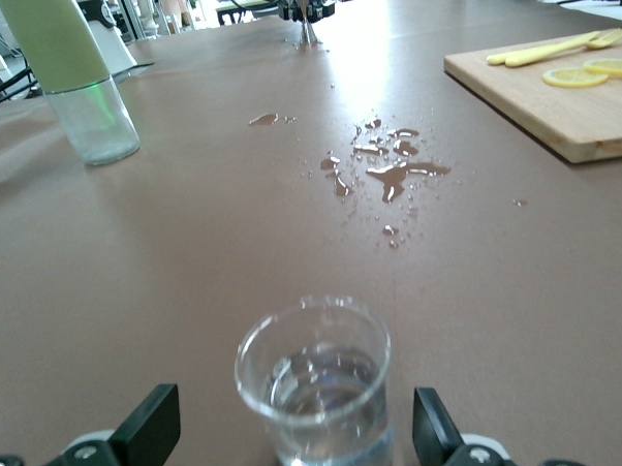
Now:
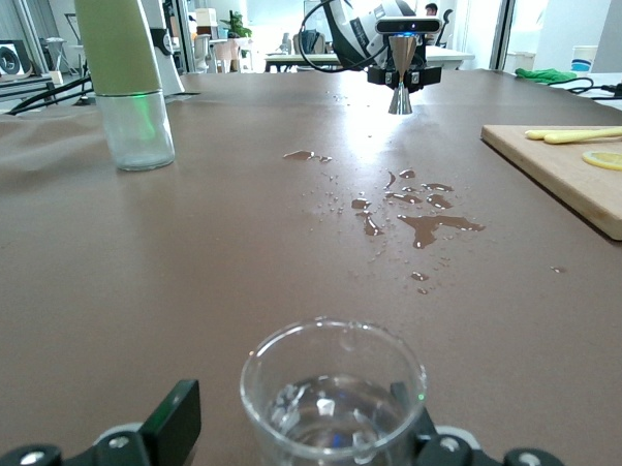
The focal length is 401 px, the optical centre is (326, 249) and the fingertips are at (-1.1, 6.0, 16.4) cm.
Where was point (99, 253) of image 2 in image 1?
[85, 258]
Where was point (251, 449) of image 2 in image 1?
[253, 433]
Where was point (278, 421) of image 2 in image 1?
[272, 394]
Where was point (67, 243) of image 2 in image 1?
[52, 253]
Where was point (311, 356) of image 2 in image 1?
[295, 334]
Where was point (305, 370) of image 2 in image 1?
[291, 346]
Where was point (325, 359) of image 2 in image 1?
[308, 333]
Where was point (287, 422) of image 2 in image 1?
[283, 392]
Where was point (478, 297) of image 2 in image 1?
[446, 242]
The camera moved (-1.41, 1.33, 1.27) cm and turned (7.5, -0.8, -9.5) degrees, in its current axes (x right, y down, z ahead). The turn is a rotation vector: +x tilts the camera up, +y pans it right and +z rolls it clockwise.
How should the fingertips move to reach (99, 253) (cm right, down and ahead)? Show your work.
Match in image 1: (85, 258)
Lens distortion: small
Without the rotation = (85, 258) rotated by (-7.5, 0.8, 9.5) degrees = (89, 271)
Shift in y = 271 - 253 = 18 px
Pixels from centre = 271 - 249 = 22 px
Depth = (focal length × move down - pixels from centre × move ahead) / shift = (401 × 1.33 - 22 × 1.27) / 18 = (533.33 - 27.94) / 18 = 505.39 / 18 = 28.1 cm
Right of the camera = (x - centre x) × depth / focal length = (99 - 326) × 28.1 / 401 = -15.9 cm
Down from the camera = (y - centre y) × depth / focal length = (253 - 249) × 28.1 / 401 = 0.3 cm
From the fingertips = (right, down, depth) - fingertips = (-15.9, 0.3, 28.1) - (-1.1, 6.0, 16.4) = (-14.8, -5.7, 11.7) cm
If I closed now, would that point be between the fingertips? no
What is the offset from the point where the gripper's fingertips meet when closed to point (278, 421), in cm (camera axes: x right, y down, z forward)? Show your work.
Match in image 1: (272, 394)
Lens distortion: small
Without the rotation = (272, 394) rotated by (-7.5, 0.8, 9.5) degrees = (246, 445)
Shift in x = 246 - 278 = -32 px
Pixels from centre = 246 - 326 = -80 px
Depth = (focal length × move right - pixels from centre × move ahead) / shift = (401 × (-1.41) - (-80) × 1.27) / (-32) = (-565.41 - (-101.6)) / (-32) = -463.81 / (-32) = 14.5 cm
Right of the camera = (x - centre x) × depth / focal length = (278 - 326) × 14.5 / 401 = -1.7 cm
Down from the camera = (y - centre y) × depth / focal length = (421 - 249) × 14.5 / 401 = 6.2 cm
From the fingertips = (right, down, depth) - fingertips = (-1.7, 6.2, 14.5) - (-1.1, 6.0, 16.4) = (-0.6, 0.2, -1.9) cm
If I closed now, would that point be between the fingertips? yes
